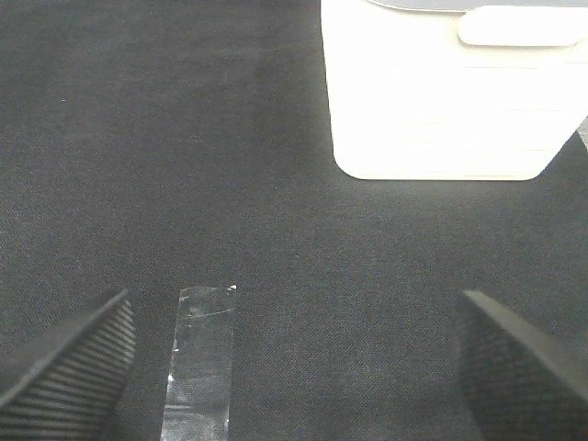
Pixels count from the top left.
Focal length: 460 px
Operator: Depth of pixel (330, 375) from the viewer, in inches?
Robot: 13.4 inches.
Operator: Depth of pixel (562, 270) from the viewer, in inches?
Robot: 15.7 inches.
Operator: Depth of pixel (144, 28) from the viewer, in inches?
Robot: 24.0 inches.
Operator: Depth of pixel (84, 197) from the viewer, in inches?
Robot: 17.1 inches.
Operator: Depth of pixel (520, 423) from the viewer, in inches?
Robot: 3.5 inches.
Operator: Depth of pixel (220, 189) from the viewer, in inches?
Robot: 17.6 inches.
